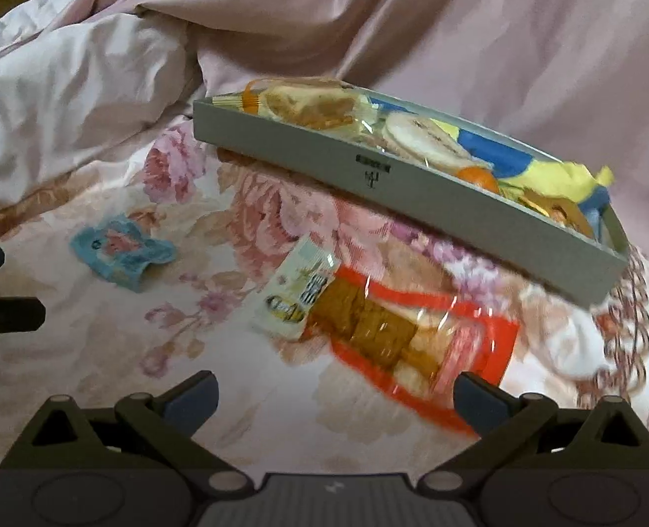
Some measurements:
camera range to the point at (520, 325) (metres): 0.203
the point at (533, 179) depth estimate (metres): 0.349
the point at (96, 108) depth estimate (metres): 0.315
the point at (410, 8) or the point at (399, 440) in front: point at (399, 440)
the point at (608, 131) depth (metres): 0.356
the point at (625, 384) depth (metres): 0.160
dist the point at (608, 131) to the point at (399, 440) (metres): 0.469
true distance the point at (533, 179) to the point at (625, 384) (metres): 0.256
